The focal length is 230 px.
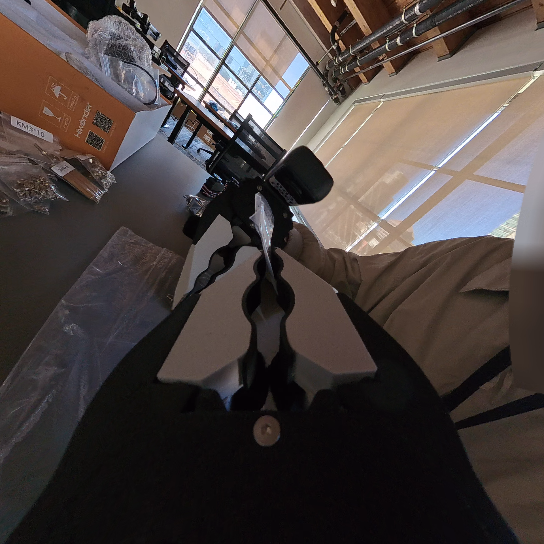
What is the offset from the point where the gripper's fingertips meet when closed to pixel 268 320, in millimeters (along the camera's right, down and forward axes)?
(-5, 83, 174)

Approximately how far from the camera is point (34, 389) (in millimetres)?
119

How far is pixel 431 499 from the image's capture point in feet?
0.13

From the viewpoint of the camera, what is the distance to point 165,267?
253mm

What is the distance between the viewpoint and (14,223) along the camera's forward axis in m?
0.17

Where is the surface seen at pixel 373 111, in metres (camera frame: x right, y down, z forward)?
(1.729, -2.737, 3.885)

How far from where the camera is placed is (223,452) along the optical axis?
0.152 ft

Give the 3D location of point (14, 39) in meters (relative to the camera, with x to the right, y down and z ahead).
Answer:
(-0.242, -0.219, 0.214)

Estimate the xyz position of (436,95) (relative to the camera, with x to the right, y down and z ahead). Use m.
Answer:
(1.972, -2.119, 2.742)

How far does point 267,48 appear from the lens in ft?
16.06

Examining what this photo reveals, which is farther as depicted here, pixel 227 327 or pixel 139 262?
pixel 139 262

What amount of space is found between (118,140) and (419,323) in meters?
0.47

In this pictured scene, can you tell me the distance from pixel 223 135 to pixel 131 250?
7.445 feet

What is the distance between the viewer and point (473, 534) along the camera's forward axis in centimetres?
3.7

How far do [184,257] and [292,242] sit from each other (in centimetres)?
16.2

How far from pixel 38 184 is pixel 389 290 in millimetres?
455

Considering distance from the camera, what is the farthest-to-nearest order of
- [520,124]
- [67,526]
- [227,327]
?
[520,124] → [227,327] → [67,526]

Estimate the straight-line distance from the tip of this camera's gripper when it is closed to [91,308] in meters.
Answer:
0.14

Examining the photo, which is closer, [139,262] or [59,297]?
[59,297]

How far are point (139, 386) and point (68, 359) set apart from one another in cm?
11.7

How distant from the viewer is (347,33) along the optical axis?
408.9cm

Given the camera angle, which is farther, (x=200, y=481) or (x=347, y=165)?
(x=347, y=165)

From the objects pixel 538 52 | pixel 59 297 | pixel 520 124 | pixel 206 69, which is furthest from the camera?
pixel 206 69

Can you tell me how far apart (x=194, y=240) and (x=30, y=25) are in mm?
376

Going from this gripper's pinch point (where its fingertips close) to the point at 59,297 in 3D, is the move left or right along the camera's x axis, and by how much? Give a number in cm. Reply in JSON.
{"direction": "left", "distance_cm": 14.7}

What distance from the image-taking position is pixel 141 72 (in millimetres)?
402

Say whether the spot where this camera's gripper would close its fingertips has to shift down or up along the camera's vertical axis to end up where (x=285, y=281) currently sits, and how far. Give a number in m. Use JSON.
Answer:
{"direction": "down", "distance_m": 0.019}
